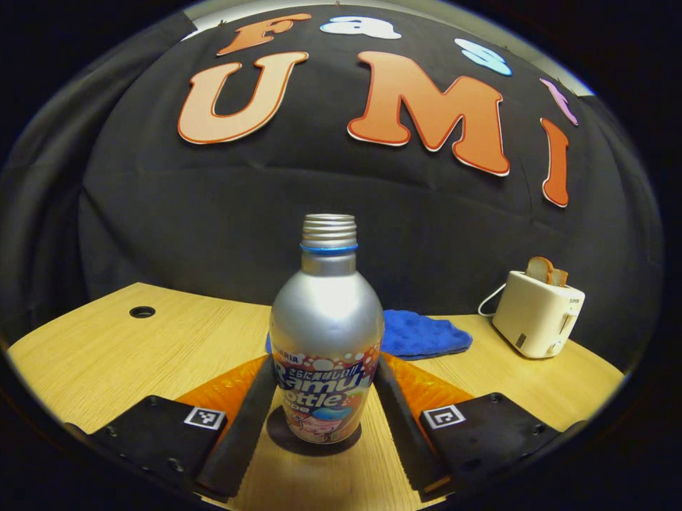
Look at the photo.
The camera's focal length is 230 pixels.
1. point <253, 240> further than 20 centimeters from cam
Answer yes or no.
Yes.
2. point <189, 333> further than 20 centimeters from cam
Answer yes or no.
Yes.
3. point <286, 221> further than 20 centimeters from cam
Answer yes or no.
Yes.
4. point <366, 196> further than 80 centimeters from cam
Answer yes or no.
No.
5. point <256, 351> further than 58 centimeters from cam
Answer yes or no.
No.
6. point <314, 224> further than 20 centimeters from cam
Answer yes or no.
No.
